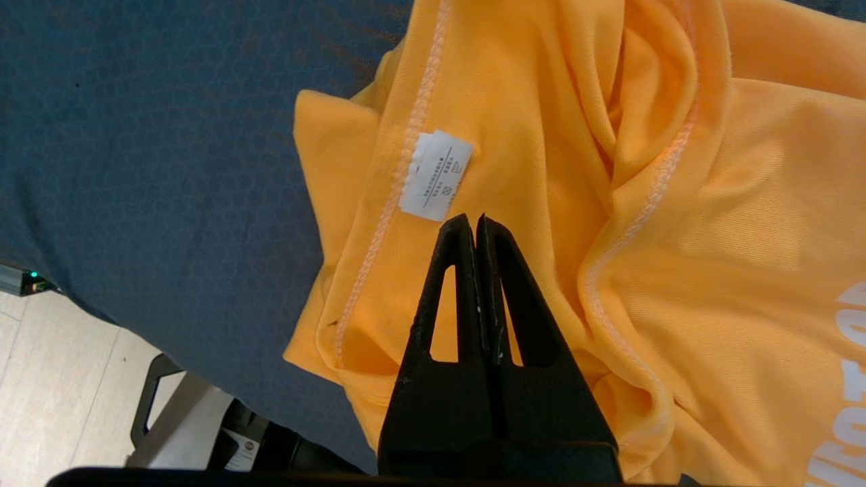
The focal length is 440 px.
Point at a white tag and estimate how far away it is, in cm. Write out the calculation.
Location: (440, 157)
Opposite edges: (420, 216), (448, 135)
Apparent size = √((448 - 420)² + (216 - 135)²) = 86 px
True size ≈ 3.0 cm
Distance from the camera = focal length · true size / apparent size = 440 · 3.0 / 86 = 15.3 cm
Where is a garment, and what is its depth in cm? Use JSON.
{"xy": [657, 116], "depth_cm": 14.5}
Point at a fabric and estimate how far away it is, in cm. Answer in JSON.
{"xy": [157, 212], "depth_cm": 22.2}
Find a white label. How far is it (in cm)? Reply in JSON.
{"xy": [241, 460], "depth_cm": 65.3}
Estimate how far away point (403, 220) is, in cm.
15.8
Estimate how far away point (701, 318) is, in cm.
16.3
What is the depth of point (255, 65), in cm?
19.8
